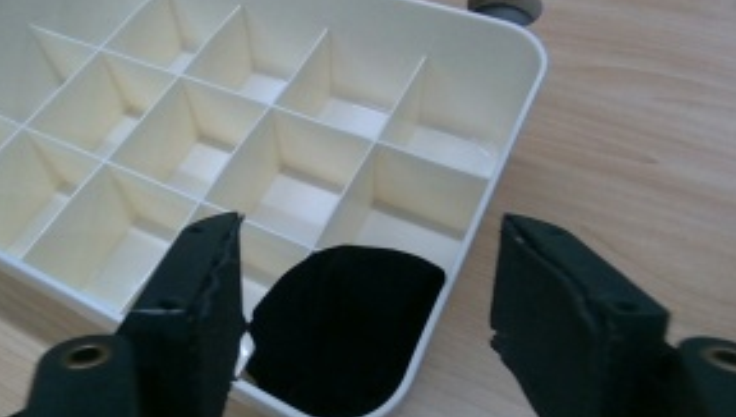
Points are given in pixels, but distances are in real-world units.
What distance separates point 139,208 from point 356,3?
156 millimetres

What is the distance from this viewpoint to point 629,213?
11.61 inches

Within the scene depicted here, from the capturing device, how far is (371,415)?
166 millimetres

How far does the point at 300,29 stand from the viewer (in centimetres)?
31.8

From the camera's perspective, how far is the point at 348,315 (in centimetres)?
20.8

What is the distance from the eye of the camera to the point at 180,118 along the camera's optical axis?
0.990 ft

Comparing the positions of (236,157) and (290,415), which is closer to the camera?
(290,415)

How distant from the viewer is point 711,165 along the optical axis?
12.27 inches

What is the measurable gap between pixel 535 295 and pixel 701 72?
32.8 cm

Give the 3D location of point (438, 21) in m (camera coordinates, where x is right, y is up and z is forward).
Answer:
(0.034, 0.091, 0.277)

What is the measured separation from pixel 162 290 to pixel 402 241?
21.8 centimetres

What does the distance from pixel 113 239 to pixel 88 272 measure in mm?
21

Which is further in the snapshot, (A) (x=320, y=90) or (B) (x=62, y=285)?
(A) (x=320, y=90)

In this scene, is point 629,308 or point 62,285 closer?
point 629,308

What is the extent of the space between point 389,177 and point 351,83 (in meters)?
0.084

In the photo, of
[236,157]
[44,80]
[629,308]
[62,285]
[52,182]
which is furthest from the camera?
[44,80]

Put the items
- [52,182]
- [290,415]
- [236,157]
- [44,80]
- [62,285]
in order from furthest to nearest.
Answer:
[44,80] > [52,182] > [236,157] > [62,285] > [290,415]

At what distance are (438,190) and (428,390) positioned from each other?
0.092 meters

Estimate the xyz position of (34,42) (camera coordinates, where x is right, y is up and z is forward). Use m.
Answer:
(-0.202, 0.101, 0.321)

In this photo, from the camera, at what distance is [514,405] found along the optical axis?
9.54 inches

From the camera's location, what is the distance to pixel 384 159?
268 mm

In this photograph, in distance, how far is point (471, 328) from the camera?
262 mm

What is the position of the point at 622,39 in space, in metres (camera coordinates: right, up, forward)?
(0.160, 0.107, 0.368)
